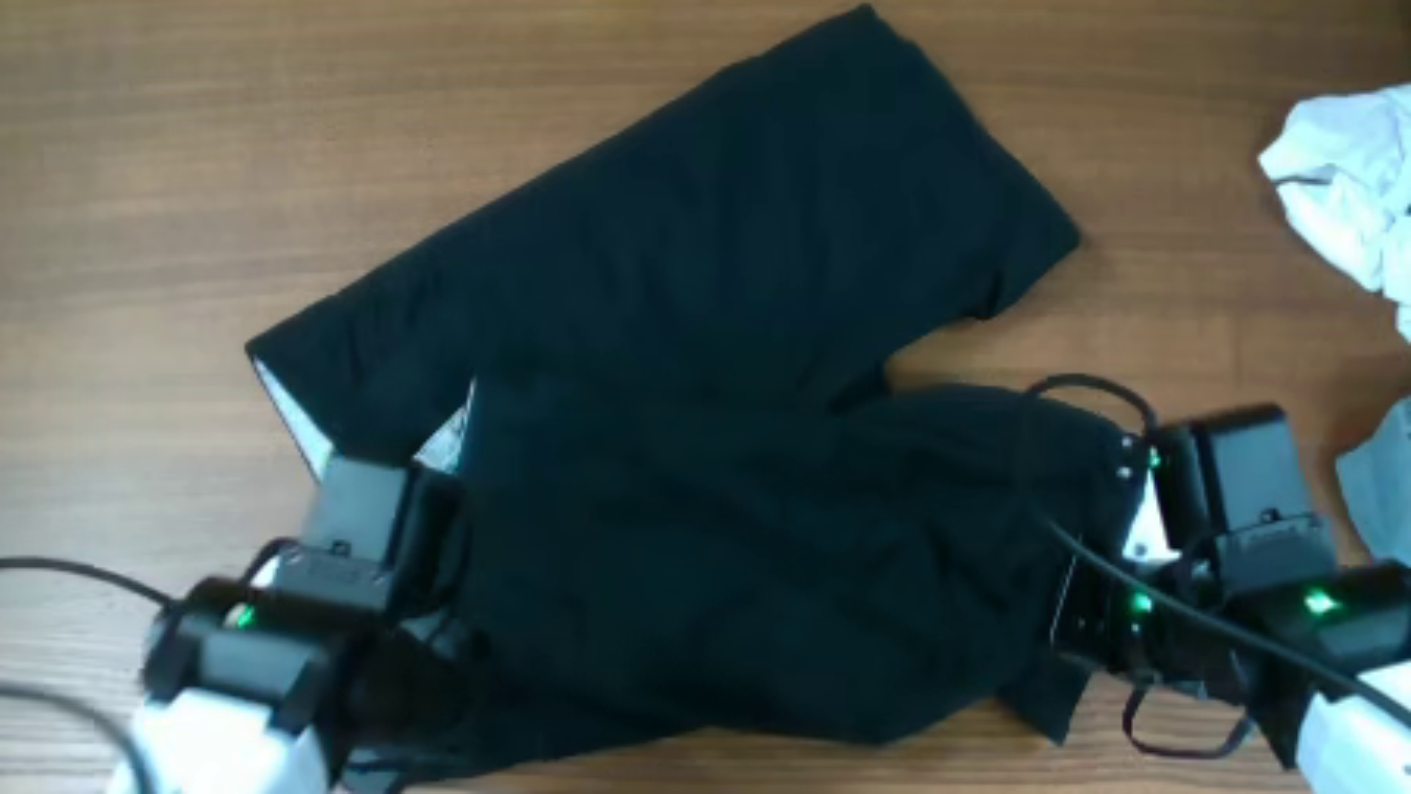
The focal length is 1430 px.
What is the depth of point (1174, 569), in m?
0.69
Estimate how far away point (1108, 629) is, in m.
0.72
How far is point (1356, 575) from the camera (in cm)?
57.3
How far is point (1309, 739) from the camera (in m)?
0.55
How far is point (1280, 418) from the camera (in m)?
0.61
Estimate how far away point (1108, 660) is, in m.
0.73
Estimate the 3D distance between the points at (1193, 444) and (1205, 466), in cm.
1.3
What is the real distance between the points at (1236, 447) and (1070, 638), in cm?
15.1
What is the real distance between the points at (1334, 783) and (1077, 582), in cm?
20.0
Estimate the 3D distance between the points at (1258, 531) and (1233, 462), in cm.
3.2
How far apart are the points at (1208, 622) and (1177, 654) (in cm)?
7.8
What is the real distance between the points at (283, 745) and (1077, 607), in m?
0.40
